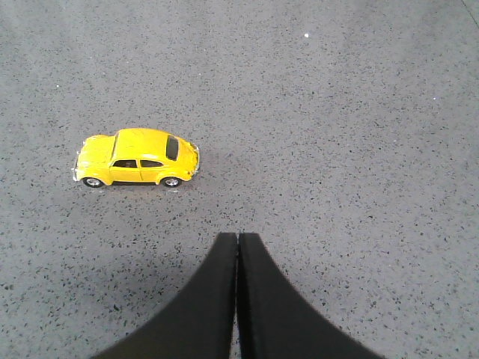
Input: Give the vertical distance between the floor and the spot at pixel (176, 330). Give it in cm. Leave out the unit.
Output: 21.7
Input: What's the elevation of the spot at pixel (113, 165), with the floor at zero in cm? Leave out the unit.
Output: 2.7
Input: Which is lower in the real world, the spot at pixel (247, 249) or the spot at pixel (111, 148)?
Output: spot at pixel (111, 148)
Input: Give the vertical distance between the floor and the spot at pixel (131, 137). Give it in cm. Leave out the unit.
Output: 3.8
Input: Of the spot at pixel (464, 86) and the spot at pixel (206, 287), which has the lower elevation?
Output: spot at pixel (464, 86)
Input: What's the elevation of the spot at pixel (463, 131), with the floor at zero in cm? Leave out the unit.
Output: 0.0
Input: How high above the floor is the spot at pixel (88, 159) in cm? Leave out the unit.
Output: 2.5
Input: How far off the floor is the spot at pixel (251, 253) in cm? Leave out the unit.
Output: 19.3
